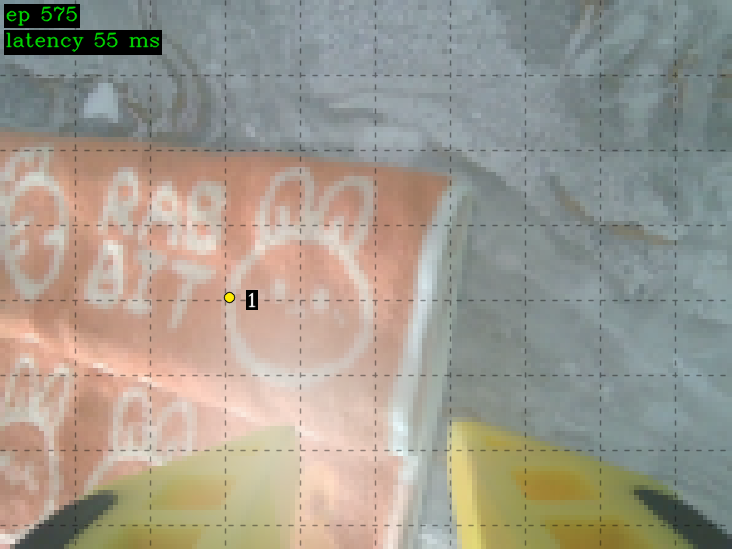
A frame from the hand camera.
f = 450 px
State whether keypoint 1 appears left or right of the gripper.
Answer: left
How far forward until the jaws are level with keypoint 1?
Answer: about 54 millimetres
